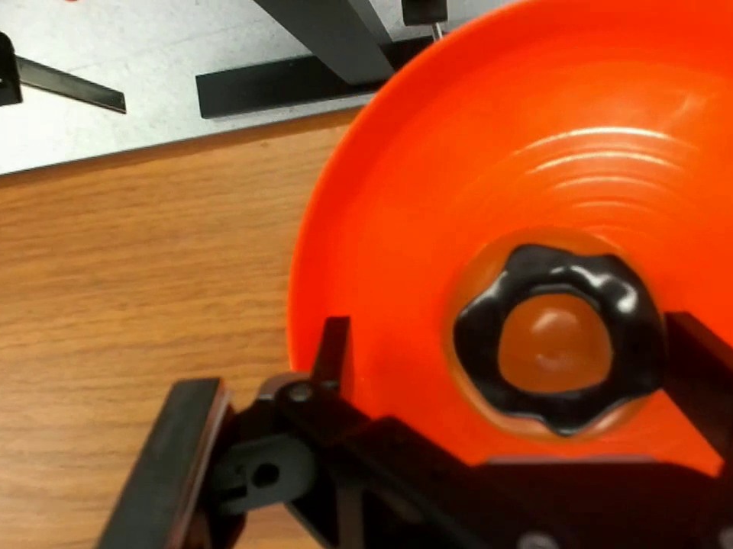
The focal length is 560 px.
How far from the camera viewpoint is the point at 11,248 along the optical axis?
21.8cm

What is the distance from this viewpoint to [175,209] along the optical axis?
20.1cm

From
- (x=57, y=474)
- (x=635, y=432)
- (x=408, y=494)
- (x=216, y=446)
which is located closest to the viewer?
(x=408, y=494)

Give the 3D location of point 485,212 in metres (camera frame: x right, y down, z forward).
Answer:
(0.038, -0.020, 0.173)

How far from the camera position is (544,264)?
14.7 cm

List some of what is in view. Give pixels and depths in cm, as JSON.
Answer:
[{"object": "plate", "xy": [407, 228], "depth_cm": 18.0}, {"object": "donut", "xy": [479, 343], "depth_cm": 15.5}]

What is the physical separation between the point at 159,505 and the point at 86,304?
0.484 ft

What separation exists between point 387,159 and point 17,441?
18.3cm

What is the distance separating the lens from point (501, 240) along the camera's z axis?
16.9 centimetres

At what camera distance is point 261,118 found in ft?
3.196

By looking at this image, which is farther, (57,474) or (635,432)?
(57,474)

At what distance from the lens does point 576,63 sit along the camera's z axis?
0.160m

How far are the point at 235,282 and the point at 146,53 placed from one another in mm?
966

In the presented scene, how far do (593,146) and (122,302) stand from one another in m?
0.170

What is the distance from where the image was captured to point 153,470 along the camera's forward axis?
0.095m

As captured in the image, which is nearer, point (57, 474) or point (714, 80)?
point (714, 80)

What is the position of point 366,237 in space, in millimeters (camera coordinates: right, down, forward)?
(0, -12, 183)

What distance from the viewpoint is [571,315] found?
0.149 metres
